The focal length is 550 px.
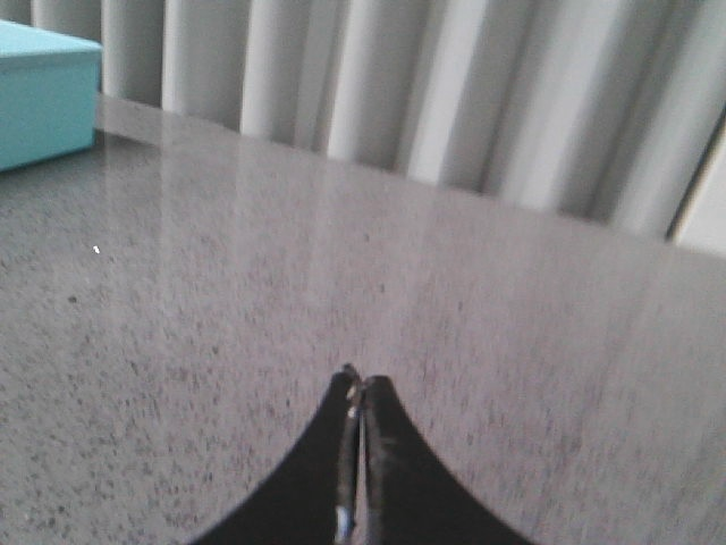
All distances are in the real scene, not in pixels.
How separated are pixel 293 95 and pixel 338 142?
83mm

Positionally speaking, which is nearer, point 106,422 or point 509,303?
point 106,422

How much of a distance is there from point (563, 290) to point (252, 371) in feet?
0.92

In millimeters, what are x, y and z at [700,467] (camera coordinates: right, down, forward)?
(179, 111, 301)

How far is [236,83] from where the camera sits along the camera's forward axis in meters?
0.72

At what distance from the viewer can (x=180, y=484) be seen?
0.24 meters

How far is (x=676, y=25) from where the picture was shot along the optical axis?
1.884 ft

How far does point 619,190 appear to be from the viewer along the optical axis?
650 mm

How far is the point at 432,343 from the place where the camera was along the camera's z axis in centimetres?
36.4

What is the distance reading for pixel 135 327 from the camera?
1.068 feet

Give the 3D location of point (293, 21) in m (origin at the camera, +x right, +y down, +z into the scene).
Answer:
(-0.086, -0.278, 0.650)

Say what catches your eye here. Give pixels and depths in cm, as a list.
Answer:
- pale curtain (453, 102): 62.5 cm

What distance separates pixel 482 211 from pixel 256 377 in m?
0.37

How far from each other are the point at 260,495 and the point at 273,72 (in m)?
0.66

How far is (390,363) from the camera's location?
0.34 metres

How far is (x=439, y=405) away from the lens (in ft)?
1.02

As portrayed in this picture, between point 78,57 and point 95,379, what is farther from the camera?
point 78,57

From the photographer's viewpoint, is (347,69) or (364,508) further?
(347,69)
